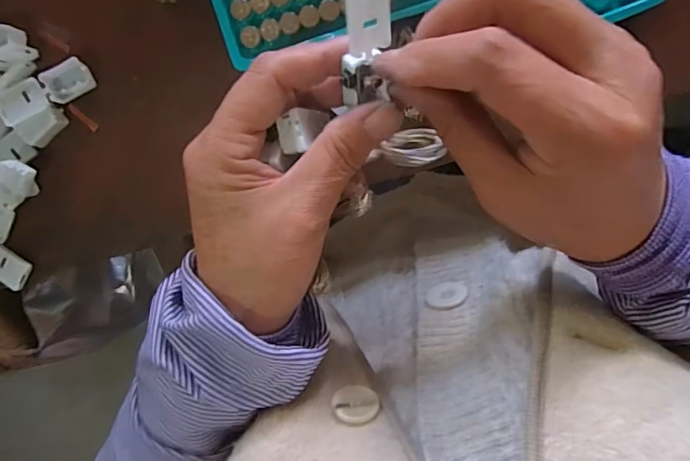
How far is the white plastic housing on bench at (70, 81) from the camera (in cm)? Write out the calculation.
Endpoints: (45, 93), (90, 69)
Actual size ≈ 3.0 cm
Apparent size = √((90 - 45)² + (93 - 69)²) = 51 px
Focal length ≈ 510 px
Depth = focal length · actual size / apparent size = 510 · 3.0 / 51 = 30.0 cm
